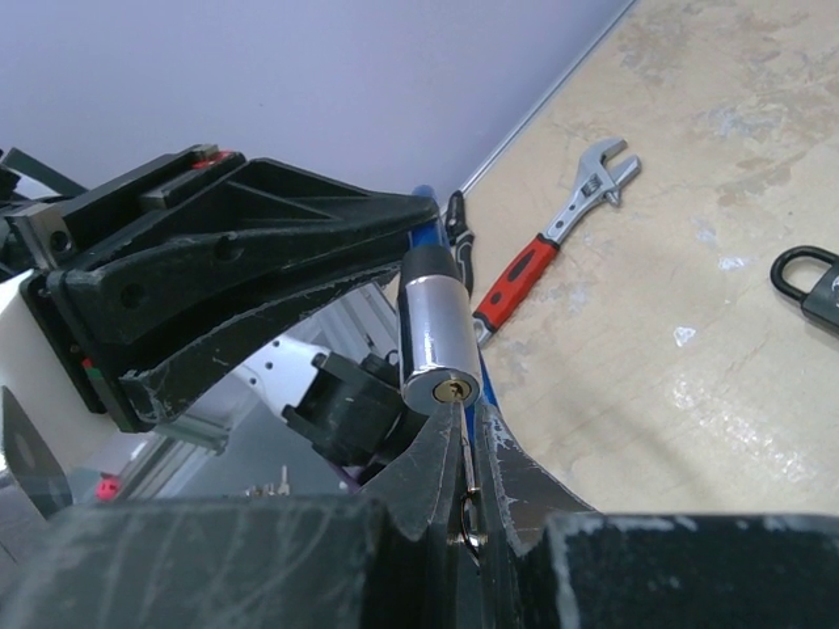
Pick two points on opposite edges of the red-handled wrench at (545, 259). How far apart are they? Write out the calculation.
True span ≈ 23.3 cm
Endpoints: (495, 333), (626, 143)
Span in pixels = √((626 - 495)² + (333 - 143)²) = 231 px
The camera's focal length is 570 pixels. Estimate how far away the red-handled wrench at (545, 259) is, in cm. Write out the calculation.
Depth = focal length · true span / span in pixels = 570 · 23.3 / 231 = 57.5 cm
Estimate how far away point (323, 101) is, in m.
0.620
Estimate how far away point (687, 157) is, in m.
0.524
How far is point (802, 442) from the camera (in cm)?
37.1
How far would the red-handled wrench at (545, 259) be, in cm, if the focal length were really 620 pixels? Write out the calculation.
Depth = focal length · true span / span in pixels = 620 · 23.3 / 231 = 62.5 cm
